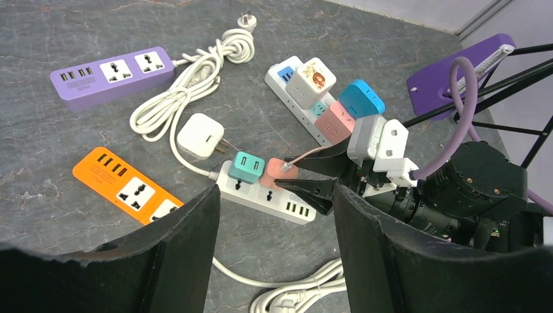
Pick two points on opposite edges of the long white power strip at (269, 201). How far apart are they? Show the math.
Actual span ≈ 15.0 cm
Opposite edges: (218, 175), (308, 222)
Apparent span = sqrt((308 - 218)^2 + (222 - 175)^2) = 102 px
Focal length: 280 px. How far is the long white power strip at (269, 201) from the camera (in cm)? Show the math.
Depth = focal length * actual span / apparent span = 280 * 15.0 / 102 = 41.2 cm
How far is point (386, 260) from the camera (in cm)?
7.7
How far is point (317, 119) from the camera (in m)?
0.485
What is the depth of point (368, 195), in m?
0.281
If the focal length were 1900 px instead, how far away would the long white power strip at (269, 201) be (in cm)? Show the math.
Depth = focal length * actual span / apparent span = 1900 * 15.0 / 102 = 279.4 cm
